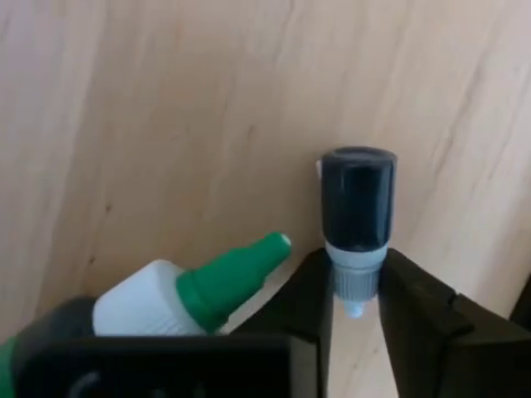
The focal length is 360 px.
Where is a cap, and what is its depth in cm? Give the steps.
Location: (215, 286)
Edges: (188, 312), (271, 233)
Apparent size = sqrt((271 - 188)**2 + (312 - 233)**2) = 115 px
Real size ~ 2.4 cm
Depth = focal length * real size / apparent size = 360 * 2.4 / 115 = 7.5 cm
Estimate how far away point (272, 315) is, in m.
0.064
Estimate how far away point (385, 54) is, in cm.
9.1
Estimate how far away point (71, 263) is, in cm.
7.8
